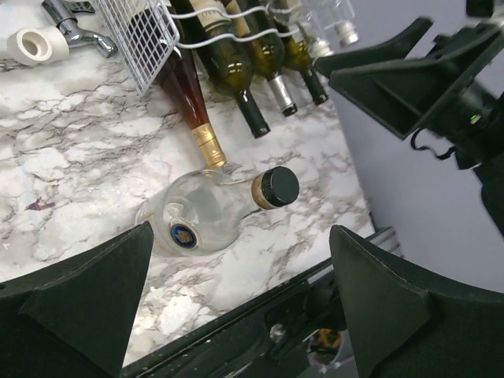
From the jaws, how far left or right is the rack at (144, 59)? 134 millimetres left
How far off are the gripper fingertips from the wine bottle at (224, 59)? approximately 379 millimetres
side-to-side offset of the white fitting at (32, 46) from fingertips 238 millimetres left
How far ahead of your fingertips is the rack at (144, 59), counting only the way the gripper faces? approximately 301 millimetres
